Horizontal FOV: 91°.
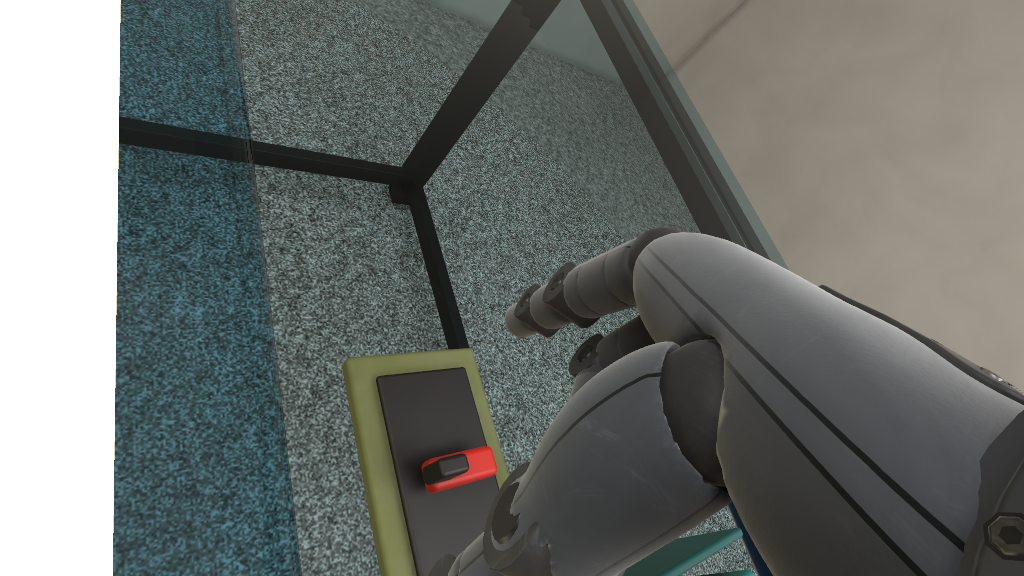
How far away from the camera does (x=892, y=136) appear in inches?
86.89

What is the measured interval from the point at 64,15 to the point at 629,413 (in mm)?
232

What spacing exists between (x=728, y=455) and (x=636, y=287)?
53 mm

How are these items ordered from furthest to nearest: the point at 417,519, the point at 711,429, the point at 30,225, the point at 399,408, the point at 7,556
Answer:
the point at 399,408 → the point at 417,519 → the point at 30,225 → the point at 7,556 → the point at 711,429

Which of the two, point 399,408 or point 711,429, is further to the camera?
point 399,408

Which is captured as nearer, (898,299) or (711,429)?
(711,429)

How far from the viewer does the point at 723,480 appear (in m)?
0.082

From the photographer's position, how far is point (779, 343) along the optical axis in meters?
0.073

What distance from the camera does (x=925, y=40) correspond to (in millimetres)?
2124

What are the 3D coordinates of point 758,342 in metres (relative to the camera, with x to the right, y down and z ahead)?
(0.037, 0.008, 0.076)

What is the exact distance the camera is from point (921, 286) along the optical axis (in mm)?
2124

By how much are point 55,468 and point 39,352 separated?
3.0 cm

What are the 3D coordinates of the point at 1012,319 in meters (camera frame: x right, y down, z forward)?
(1.883, 0.119, 1.914)

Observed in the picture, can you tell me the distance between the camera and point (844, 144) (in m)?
2.347

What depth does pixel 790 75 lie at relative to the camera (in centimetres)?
253.2

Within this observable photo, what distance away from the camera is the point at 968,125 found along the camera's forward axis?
201.6cm

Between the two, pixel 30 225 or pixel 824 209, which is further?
pixel 824 209

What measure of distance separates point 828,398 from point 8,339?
0.582ft

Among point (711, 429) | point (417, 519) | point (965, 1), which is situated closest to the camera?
point (711, 429)

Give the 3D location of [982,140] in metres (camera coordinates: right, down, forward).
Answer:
(1.835, -0.575, 1.984)

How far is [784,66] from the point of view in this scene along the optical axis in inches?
100.55

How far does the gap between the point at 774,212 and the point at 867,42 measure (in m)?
0.821

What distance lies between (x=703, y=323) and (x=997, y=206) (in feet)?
8.615
